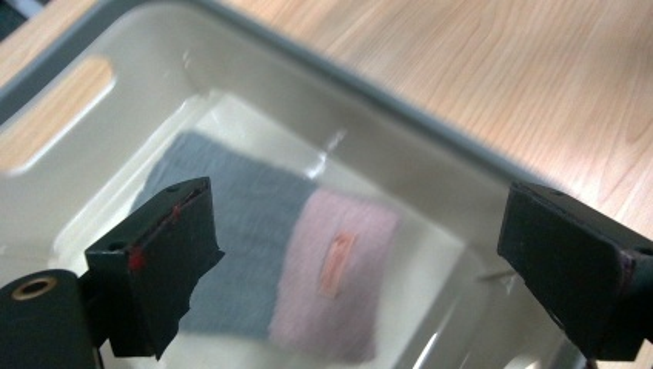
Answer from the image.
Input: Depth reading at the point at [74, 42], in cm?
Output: 17.4
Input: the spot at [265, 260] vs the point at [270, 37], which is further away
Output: spot at [265, 260]
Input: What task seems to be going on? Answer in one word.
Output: Picking
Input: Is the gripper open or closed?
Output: It's open
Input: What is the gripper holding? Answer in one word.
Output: Nothing
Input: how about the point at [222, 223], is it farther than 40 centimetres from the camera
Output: nope
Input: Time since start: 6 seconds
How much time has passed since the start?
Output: 6 seconds
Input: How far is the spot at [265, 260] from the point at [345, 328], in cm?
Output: 6.1
